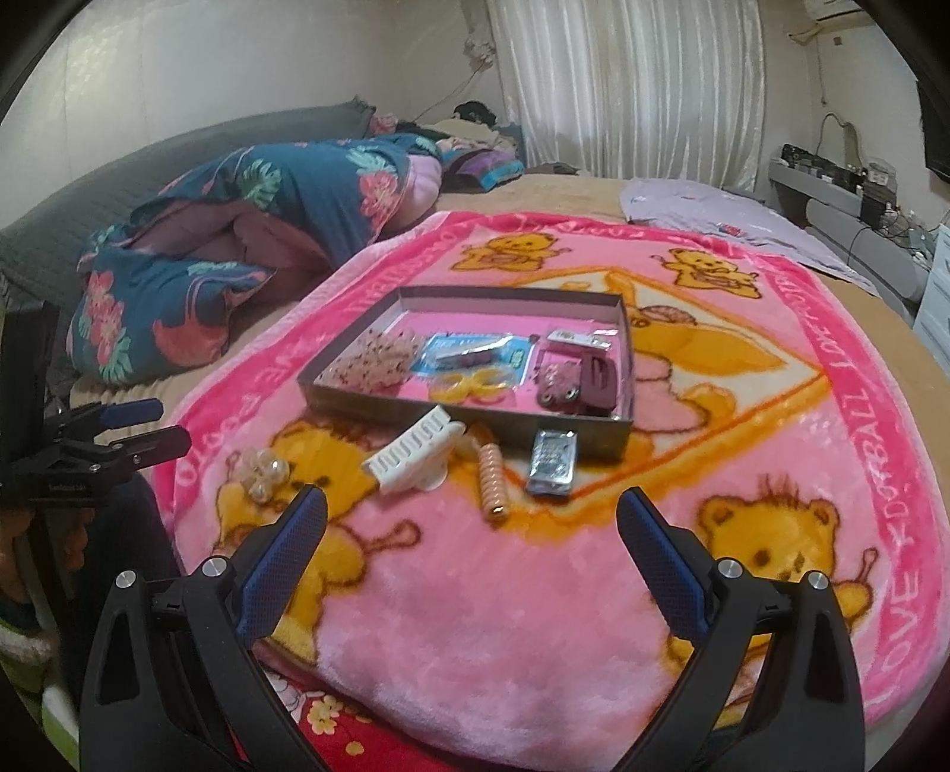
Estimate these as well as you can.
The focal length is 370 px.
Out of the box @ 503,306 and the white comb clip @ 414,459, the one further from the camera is the box.
